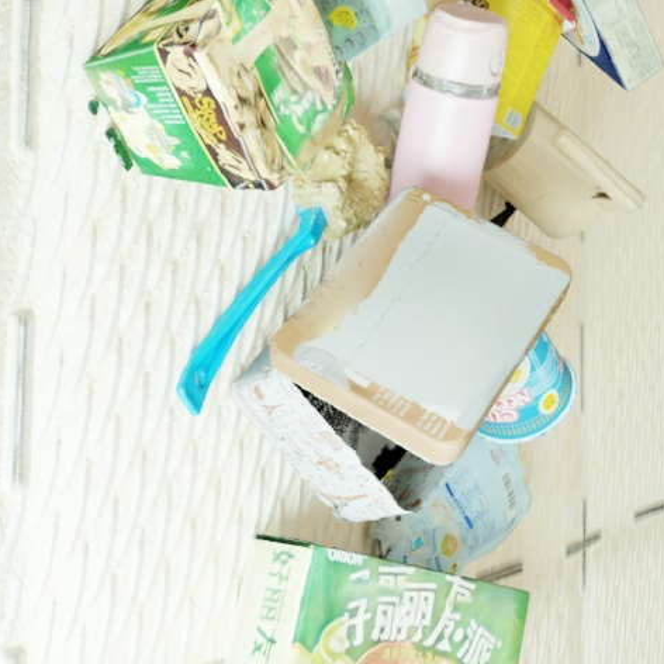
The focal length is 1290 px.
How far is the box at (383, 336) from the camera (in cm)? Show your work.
Edge pixels: (523, 239), (307, 485)
Real span across the view ≈ 20.9 cm
Span in the image = √((523 − 307)² + (485 − 239)²) = 327 px
Distance from the camera = focal length × real span ÷ span in the image = 1290 × 20.9 ÷ 327 = 82.4 cm
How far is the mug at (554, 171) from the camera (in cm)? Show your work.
Edge pixels: (531, 113), (640, 208)
Real span across the view ≈ 12.2 cm
Span in the image = √((640 − 531)² + (208 − 113)²) = 145 px
Distance from the camera = focal length × real span ÷ span in the image = 1290 × 12.2 ÷ 145 = 108.5 cm
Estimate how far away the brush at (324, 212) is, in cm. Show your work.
Edge pixels: (386, 153), (176, 392)
Real span across the view ≈ 21.0 cm
Span in the image = √((386 − 176)² + (392 − 153)²) = 318 px
Distance from the camera = focal length × real span ÷ span in the image = 1290 × 21.0 ÷ 318 = 85.2 cm
